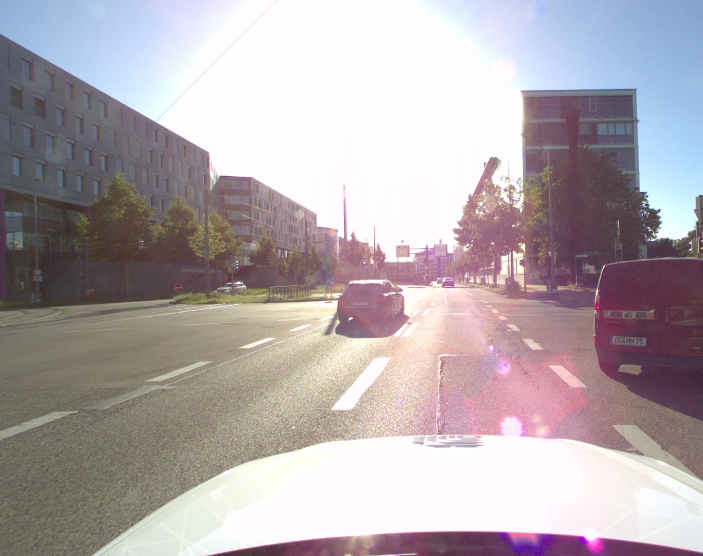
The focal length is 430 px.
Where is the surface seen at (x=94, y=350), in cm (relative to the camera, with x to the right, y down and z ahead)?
(-550, 158, 1094)

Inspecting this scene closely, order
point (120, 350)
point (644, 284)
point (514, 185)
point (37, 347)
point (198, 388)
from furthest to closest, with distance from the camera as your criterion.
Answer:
point (514, 185) → point (37, 347) → point (120, 350) → point (198, 388) → point (644, 284)

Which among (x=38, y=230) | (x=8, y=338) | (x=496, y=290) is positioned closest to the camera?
(x=8, y=338)

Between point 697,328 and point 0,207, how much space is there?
6363 cm

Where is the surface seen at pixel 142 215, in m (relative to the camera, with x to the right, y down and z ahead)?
(-22.30, -6.89, 53.45)

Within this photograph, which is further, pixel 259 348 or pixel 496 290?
pixel 496 290

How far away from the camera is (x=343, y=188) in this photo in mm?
35475

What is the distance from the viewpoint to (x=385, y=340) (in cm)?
1024

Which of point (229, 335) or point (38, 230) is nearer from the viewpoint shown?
point (229, 335)

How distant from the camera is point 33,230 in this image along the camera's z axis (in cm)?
5965

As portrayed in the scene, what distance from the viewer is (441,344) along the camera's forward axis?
941cm

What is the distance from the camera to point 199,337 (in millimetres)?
12286

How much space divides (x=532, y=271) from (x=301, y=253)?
32337mm

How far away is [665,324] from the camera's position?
4808 mm

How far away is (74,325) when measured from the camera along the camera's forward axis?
17.6 metres

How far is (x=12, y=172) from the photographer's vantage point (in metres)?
54.8

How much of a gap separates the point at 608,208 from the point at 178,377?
45.4 meters

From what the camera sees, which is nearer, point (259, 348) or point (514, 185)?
point (259, 348)

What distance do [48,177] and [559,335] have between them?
64275 millimetres

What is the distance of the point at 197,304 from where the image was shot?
30768 mm

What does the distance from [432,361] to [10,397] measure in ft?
19.5

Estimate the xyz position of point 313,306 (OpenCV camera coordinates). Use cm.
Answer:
(-181, 151, 2411)

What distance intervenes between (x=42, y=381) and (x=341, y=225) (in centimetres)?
2854
